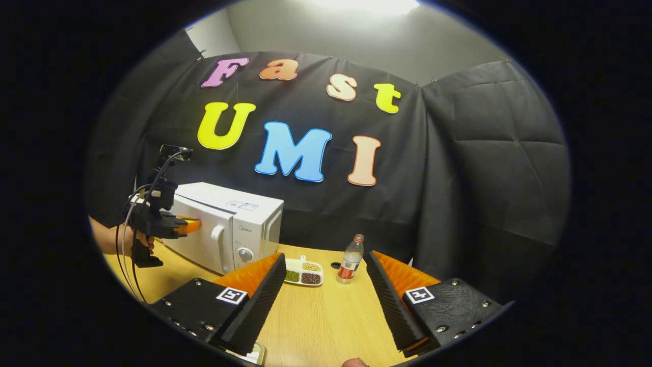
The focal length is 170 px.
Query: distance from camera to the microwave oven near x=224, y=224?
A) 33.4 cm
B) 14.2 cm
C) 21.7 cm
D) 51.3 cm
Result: A
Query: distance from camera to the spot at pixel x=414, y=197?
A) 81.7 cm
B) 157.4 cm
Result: A
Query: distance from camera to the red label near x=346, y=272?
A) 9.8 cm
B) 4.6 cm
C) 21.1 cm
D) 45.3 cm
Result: D
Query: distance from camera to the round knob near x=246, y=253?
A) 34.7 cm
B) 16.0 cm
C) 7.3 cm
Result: A
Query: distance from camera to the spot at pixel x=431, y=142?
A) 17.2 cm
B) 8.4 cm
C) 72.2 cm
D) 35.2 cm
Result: C
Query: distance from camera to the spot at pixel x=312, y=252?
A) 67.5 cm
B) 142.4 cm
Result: A
